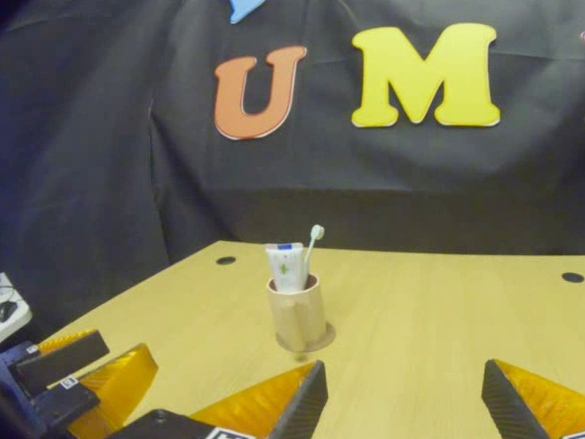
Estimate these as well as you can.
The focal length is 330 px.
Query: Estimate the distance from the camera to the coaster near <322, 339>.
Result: approx. 0.446 meters
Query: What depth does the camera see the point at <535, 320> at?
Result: approx. 0.371 meters
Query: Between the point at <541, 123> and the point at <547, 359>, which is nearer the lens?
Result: the point at <547, 359>
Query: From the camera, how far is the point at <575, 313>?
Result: approx. 0.348 meters
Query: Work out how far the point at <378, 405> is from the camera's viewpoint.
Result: approx. 0.294 meters
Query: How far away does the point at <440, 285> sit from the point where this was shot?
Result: approx. 0.555 meters
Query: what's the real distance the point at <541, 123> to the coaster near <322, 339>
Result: approx. 0.676 meters
